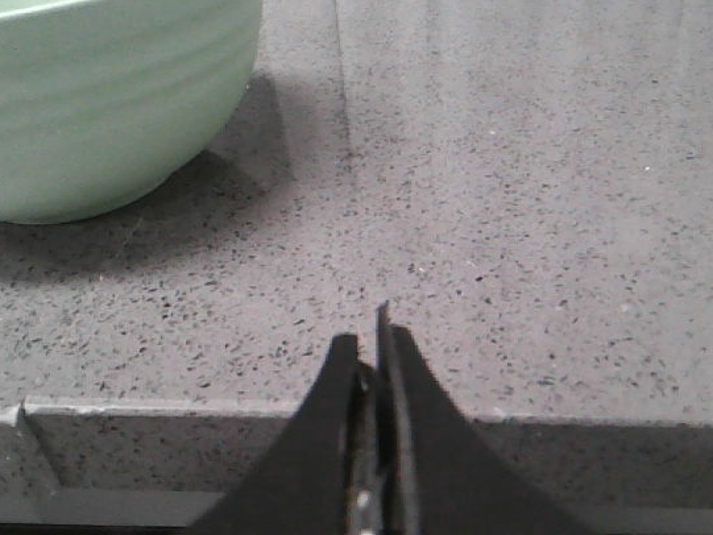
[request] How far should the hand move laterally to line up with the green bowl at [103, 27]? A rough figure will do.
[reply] Left by 0.08 meters
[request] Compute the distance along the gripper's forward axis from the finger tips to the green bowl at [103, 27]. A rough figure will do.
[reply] 0.10 meters
